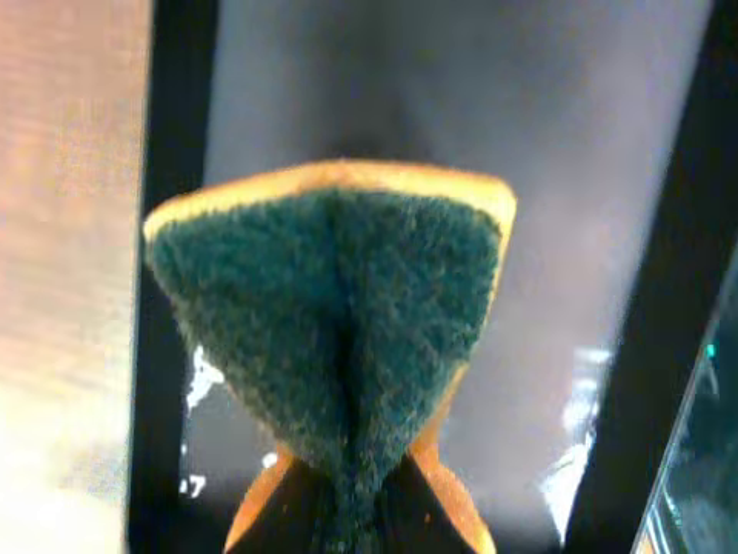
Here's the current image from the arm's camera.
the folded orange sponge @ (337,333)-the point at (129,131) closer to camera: the folded orange sponge @ (337,333)
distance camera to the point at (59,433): 8.4 in
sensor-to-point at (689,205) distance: 7.2 in
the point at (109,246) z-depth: 7.7 in
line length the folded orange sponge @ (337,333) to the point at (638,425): 6.5 in
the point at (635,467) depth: 7.6 in
